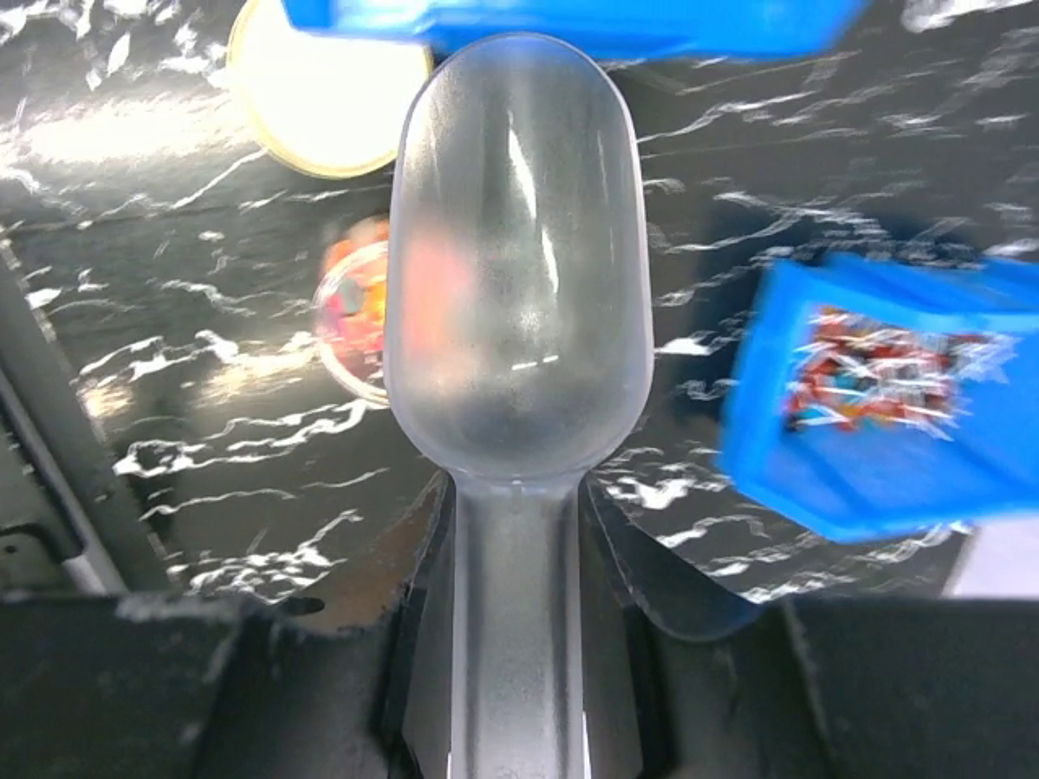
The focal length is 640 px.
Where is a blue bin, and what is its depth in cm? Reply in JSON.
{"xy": [944, 463], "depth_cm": 46.7}
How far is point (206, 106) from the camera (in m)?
0.289
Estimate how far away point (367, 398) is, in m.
0.381
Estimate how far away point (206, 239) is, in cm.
31.7
